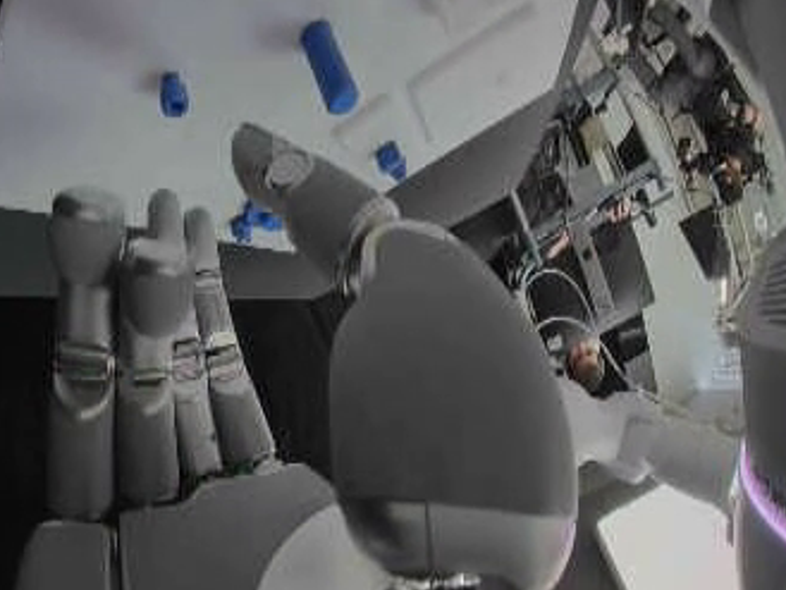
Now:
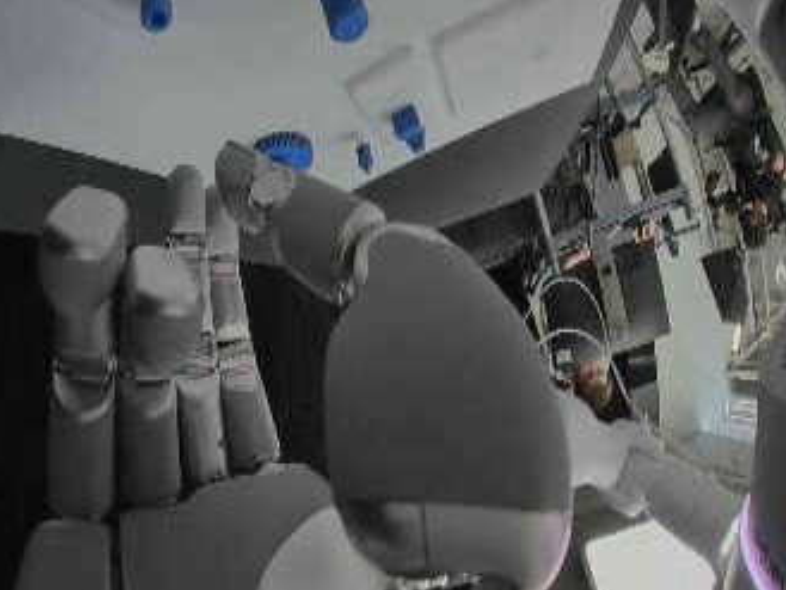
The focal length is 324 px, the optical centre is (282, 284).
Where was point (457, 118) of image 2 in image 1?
[433, 144]
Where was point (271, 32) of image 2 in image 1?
[267, 100]
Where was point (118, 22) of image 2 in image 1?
[139, 110]
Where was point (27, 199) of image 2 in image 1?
[37, 266]
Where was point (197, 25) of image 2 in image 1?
[209, 106]
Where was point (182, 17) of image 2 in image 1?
[197, 103]
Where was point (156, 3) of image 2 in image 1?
[174, 92]
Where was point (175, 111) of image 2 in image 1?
[180, 175]
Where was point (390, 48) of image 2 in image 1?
[370, 98]
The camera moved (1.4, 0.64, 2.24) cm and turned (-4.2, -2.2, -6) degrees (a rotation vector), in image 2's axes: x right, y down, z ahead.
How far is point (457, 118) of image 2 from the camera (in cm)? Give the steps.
In image 1: (433, 144)
Lens distortion: too large to triangulate
Estimated depth ≈ 27.4 cm
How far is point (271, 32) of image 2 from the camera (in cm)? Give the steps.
In image 1: (267, 100)
Lens distortion: too large to triangulate
Estimated depth ≈ 15.0 cm
